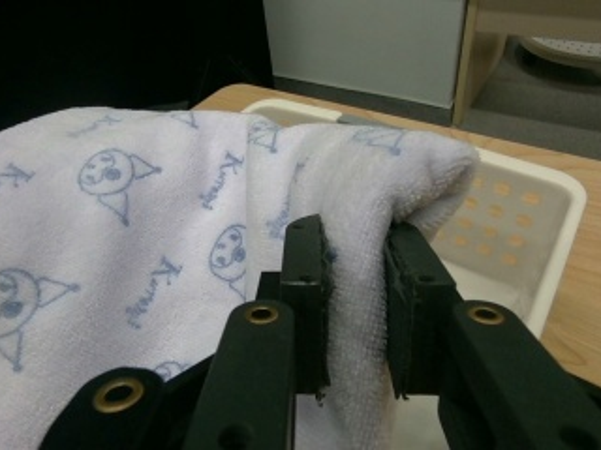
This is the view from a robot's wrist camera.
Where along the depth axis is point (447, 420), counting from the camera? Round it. 3 inches
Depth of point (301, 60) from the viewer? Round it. 58 inches
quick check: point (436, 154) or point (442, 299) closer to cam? point (442, 299)
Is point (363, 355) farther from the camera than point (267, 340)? yes
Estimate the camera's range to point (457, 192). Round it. 4 inches
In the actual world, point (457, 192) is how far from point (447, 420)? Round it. 2 inches
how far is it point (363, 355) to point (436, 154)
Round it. 2 inches
